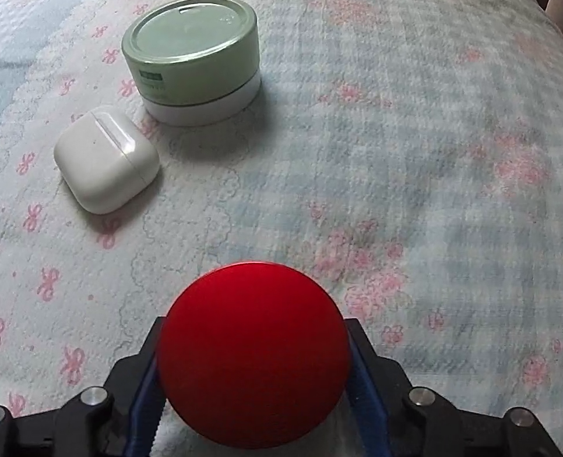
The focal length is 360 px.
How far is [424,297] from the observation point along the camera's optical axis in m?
0.130

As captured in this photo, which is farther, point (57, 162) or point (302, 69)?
point (302, 69)

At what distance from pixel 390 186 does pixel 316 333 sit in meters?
0.087

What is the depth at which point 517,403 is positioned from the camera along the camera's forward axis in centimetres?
10.7

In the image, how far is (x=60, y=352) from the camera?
0.121m

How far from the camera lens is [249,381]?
8.6 cm

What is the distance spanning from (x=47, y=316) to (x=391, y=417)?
139mm

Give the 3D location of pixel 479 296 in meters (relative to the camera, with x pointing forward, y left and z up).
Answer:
(0.128, -0.082, -0.027)

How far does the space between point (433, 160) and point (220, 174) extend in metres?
0.101

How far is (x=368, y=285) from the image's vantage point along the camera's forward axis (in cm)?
13.5

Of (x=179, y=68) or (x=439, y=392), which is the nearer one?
(x=439, y=392)

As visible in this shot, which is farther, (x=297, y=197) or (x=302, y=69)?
(x=302, y=69)

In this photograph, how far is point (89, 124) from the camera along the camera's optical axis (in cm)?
15.2

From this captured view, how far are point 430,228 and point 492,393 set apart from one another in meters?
0.074

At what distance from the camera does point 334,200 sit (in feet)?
0.496

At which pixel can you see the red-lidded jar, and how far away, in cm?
(254,363), 8.7 cm

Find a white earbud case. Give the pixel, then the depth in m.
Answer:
(106, 165), 0.141 m

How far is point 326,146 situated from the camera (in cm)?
16.3

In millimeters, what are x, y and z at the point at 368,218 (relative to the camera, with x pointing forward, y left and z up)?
(147, -36, 4)
